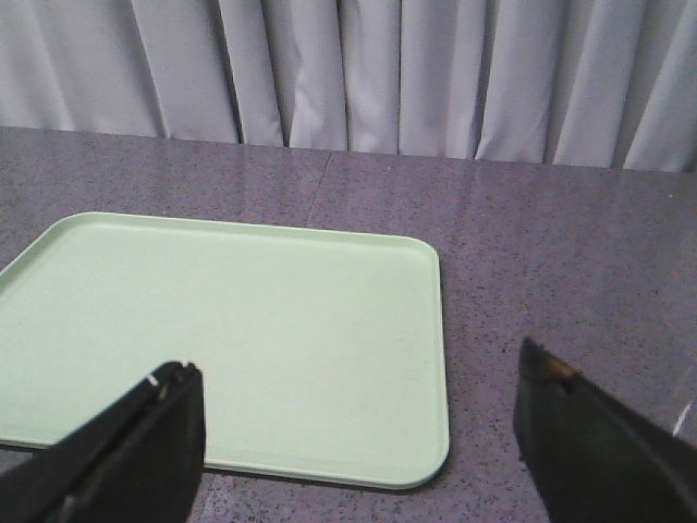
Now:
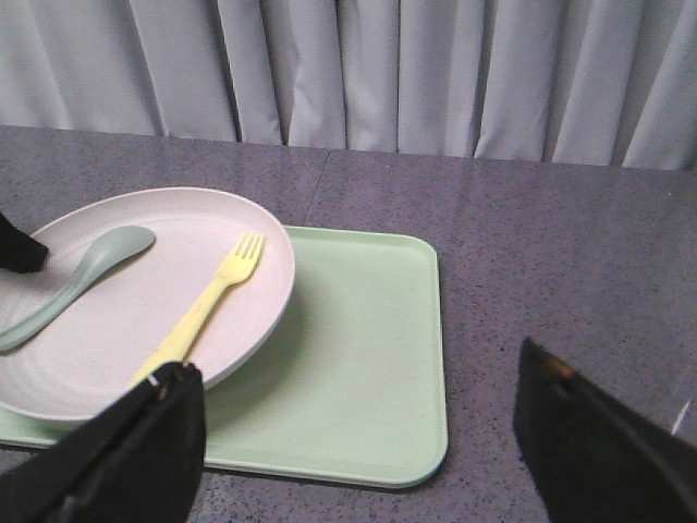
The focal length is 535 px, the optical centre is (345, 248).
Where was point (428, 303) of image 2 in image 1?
[429, 304]
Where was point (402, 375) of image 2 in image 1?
[403, 376]
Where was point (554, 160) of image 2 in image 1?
[555, 162]
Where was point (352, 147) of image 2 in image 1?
[353, 149]
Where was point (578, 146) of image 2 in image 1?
[579, 148]
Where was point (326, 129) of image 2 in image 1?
[327, 130]
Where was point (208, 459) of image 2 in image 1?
[209, 459]
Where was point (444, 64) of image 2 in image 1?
[446, 66]
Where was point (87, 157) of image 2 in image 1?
[89, 158]
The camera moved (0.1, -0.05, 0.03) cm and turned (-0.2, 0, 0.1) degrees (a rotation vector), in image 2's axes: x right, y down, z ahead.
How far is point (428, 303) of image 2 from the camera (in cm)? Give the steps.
Same point in image 1: (429, 304)
Lens distortion: small
Without the rotation = (429, 304) rotated by (0.2, 0, -0.1) degrees = (429, 302)
Parallax in x = 429 - 428 = 1 px, too small to triangulate
Estimated depth ≈ 45.6 cm
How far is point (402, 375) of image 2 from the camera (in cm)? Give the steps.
Same point in image 1: (403, 376)
Lens distortion: small
Without the rotation = (403, 376) rotated by (0.2, 0, -0.1) degrees = (403, 374)
Parallax in x = 403 - 402 = 1 px, too small to triangulate
Estimated depth ≈ 38.8 cm
